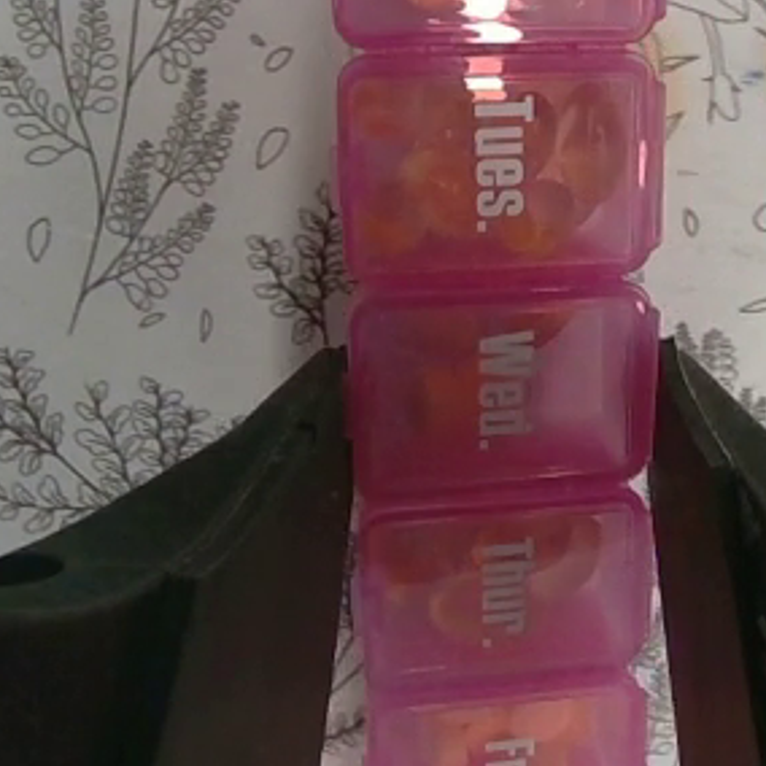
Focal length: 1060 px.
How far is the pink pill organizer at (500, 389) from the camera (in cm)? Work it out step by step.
Physical span ≈ 3.9 cm
Opposite edges: (348, 399), (653, 382)
Span in pixels = √((653 - 348)² + (399 - 382)²) = 305 px
Distance = focal length · physical span / span in pixels = 1060 · 3.9 / 305 = 13.6 cm
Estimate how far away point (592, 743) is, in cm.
14.6
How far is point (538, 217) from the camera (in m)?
0.129
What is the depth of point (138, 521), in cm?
8.7
